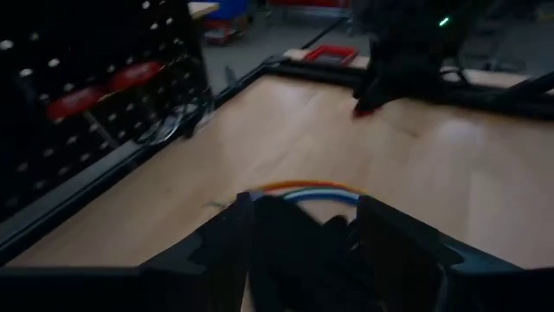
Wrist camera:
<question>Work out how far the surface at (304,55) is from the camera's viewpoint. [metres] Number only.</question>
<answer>0.76</answer>
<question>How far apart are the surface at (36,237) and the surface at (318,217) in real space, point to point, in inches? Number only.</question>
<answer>15</answer>
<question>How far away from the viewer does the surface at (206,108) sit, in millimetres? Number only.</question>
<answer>559</answer>
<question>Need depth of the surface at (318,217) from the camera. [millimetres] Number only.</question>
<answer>363</answer>
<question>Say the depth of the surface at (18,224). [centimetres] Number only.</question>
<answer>36</answer>
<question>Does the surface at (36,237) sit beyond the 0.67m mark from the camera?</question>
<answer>No</answer>
